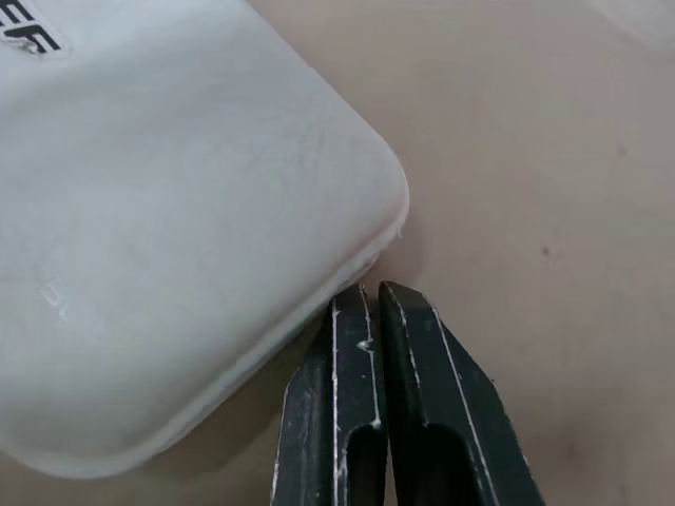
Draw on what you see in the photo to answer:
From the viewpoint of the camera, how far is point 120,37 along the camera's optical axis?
101 mm

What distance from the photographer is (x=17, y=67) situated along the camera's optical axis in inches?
3.70

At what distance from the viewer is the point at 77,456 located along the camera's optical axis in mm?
67

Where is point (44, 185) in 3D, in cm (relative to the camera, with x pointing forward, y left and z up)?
(8.3, 5.6, 1.3)

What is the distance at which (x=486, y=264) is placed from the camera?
10.9 cm

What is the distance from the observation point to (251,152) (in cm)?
9.1

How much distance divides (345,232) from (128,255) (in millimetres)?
41

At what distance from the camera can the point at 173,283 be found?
0.249 ft

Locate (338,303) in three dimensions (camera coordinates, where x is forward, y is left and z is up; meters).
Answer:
(0.074, -0.001, -0.009)

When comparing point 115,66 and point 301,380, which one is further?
point 115,66

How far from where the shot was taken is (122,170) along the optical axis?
0.085m

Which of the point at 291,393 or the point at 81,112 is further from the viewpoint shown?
the point at 81,112

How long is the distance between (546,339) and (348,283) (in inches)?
2.10

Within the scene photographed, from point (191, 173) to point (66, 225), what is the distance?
2.5 centimetres

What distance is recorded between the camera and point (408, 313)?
0.074 meters

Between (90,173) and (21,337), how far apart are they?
0.109 feet

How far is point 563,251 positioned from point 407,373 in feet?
0.235

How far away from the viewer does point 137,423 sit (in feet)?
0.224

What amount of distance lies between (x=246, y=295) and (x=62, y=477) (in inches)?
1.59

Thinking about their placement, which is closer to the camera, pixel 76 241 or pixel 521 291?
pixel 76 241

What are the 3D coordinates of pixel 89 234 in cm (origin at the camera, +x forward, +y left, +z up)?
(7.9, 4.5, 0.3)
